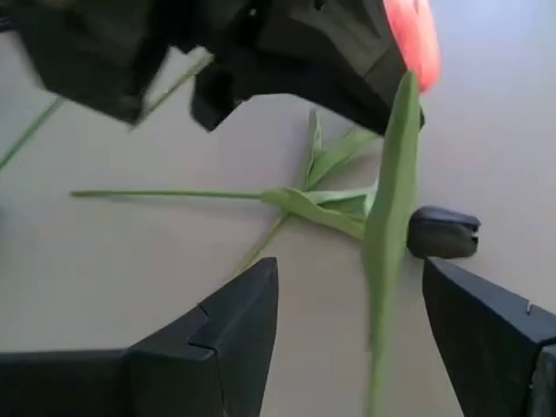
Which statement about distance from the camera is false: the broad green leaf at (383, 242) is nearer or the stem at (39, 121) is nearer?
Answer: the stem is nearer
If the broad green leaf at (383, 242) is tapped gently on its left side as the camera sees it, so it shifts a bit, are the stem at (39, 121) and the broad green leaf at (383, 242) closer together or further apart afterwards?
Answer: further apart
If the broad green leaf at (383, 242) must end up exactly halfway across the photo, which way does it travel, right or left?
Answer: left
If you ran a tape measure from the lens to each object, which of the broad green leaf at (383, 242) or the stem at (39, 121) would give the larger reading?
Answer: the stem
